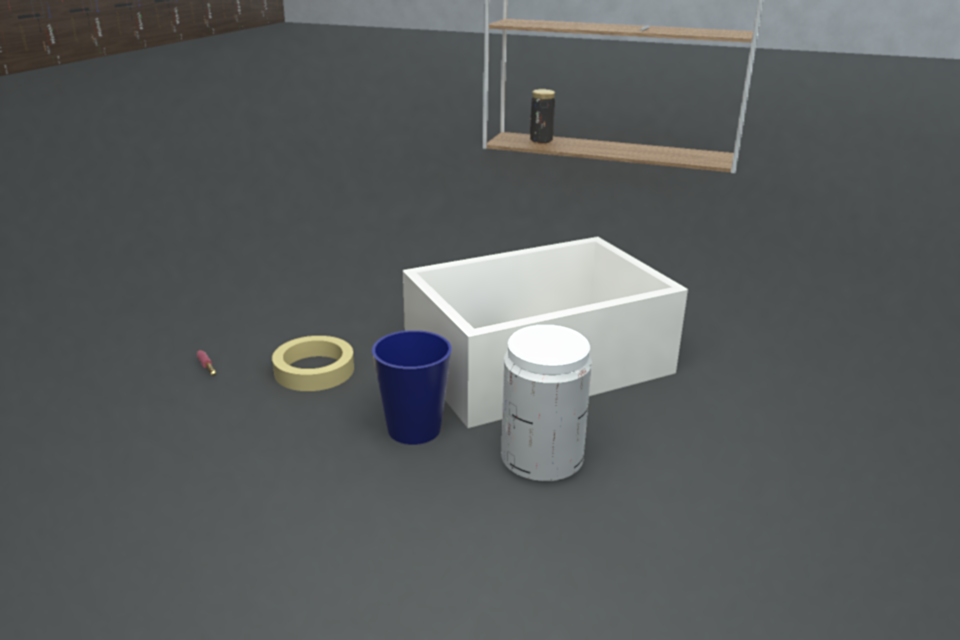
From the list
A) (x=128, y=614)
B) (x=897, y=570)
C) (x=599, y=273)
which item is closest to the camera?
(x=128, y=614)

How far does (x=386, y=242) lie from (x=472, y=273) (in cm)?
42.5

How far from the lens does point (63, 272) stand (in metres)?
1.30

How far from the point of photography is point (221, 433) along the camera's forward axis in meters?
0.90

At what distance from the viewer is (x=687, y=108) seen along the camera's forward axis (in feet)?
8.31

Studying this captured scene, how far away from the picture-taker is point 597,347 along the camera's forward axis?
0.95 metres

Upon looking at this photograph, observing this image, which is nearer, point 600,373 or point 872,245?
point 600,373

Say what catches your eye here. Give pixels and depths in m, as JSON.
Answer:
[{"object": "jar", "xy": [545, 402], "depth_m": 0.776}]

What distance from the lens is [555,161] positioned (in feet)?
6.38

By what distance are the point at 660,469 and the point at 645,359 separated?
7.30 inches

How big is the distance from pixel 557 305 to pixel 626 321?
19.9cm

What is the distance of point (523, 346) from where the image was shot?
31.05 inches

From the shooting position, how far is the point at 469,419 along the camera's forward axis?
909 millimetres

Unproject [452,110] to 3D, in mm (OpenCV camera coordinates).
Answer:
(-86, -653, 2459)

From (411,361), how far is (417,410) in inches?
2.94

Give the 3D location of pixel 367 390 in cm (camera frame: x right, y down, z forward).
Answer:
(-14.0, 8.8, 98.3)

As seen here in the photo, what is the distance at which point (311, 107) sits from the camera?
2.47 m

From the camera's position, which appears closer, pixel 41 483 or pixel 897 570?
pixel 897 570
